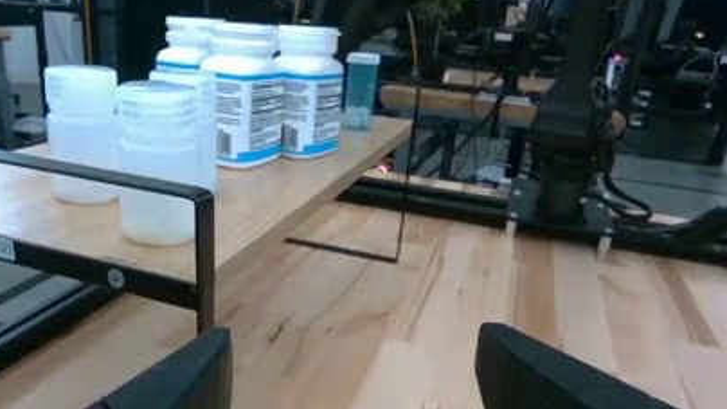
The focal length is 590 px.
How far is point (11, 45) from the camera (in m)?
3.778
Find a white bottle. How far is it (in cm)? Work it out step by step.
Location: (308, 44)
Opposite edges: (309, 27), (309, 157)
Size in pixels = 157 - 27 = 130 px
Actual size ≈ 8.2 cm
Distance = focal length × actual size / size in pixels = 590 × 8.2 / 130 = 37.2 cm
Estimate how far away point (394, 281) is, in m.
0.566
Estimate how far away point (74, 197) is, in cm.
27.6
